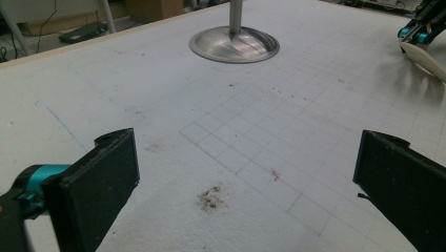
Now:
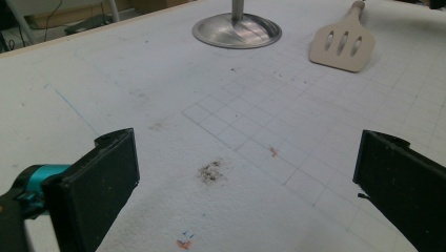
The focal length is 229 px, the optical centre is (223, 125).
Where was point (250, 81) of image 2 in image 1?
[249, 98]
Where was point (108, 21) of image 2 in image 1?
[103, 29]
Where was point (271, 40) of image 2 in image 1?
[269, 54]
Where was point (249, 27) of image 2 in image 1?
[247, 41]
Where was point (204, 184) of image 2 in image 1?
[204, 212]
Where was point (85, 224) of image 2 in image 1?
on the gripper
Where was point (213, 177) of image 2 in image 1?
[213, 205]
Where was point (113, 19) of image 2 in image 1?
[108, 27]
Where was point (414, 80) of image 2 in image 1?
[413, 97]
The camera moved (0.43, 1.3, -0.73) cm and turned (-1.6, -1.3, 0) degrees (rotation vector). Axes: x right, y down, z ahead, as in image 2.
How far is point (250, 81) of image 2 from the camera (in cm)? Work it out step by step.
In image 1: (249, 98)
Lens distortion: small
Without the rotation = (249, 98) rotated by (1.6, 1.3, 0) degrees = (254, 91)
Disparity in y = 91 - 81 = 10 px
Pixels from centre = 91 - 125 = -34 px
Depth = (focal length * move down - pixels from centre * move ahead) / disparity = (229 * 1.3 - (-34) * (-0.73)) / 10 = (297.7 - 24.82) / 10 = 272.88 / 10 = 27.3 cm
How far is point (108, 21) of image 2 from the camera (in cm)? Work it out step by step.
In image 1: (103, 29)
Lens distortion: small
Without the rotation = (103, 29) rotated by (1.6, 1.3, 0) degrees = (108, 23)
Disparity in y = 23 - 21 = 2 px, too small to triangulate
Depth by eye: about 189.9 cm
